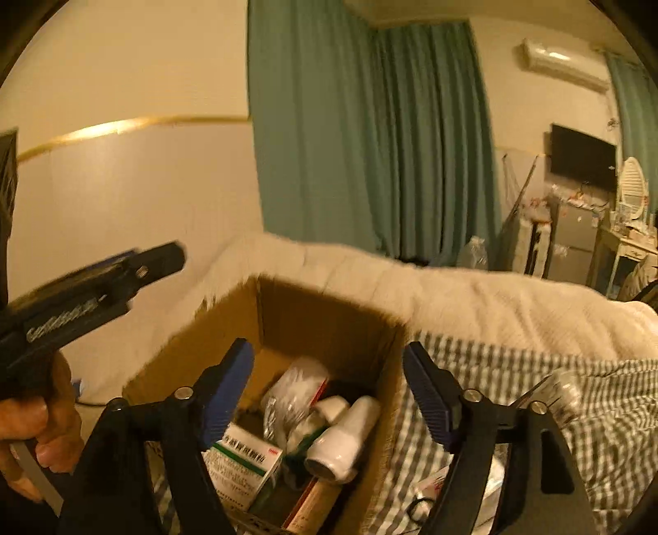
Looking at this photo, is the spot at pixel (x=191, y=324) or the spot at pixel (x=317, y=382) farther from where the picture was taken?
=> The spot at pixel (x=317, y=382) sits farther back.
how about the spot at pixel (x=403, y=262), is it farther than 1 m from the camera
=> yes
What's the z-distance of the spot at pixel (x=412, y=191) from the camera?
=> 2.11 m, roughly.
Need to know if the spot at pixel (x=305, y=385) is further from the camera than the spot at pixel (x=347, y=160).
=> no
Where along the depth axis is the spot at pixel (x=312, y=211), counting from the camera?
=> I'd estimate 1.26 m.
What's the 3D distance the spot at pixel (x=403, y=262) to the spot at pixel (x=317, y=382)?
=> They're about 2.11 m apart.
